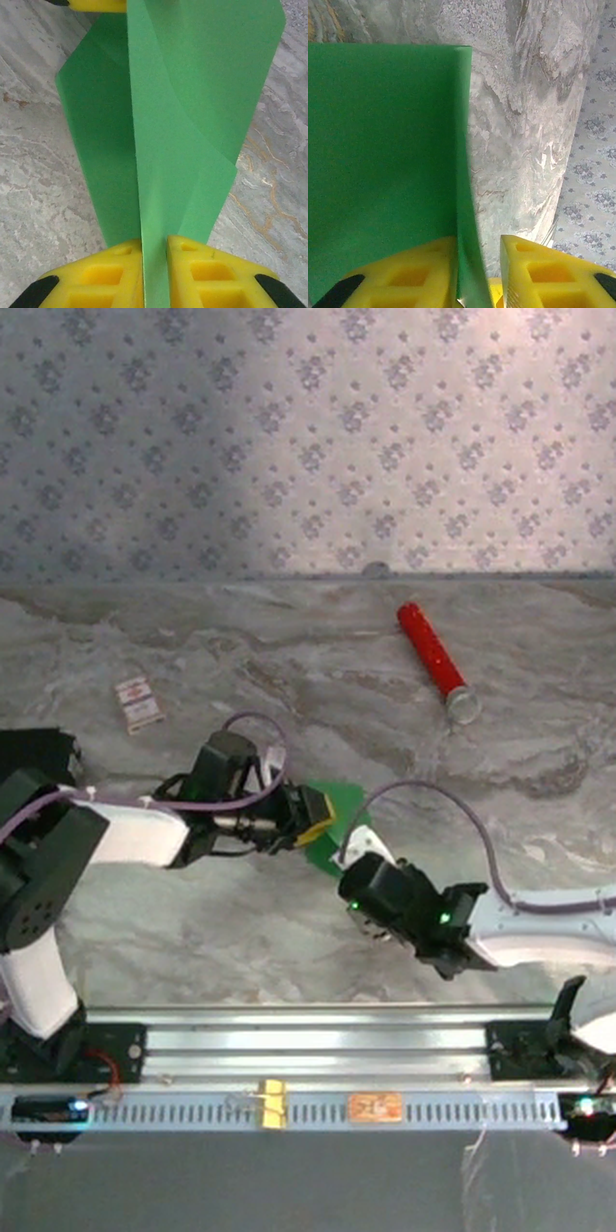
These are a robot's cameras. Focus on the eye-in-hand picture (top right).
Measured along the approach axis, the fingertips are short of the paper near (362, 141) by 1.3cm.
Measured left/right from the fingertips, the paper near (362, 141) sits 4.1cm left.
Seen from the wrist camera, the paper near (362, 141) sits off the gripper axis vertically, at 3.7cm up.
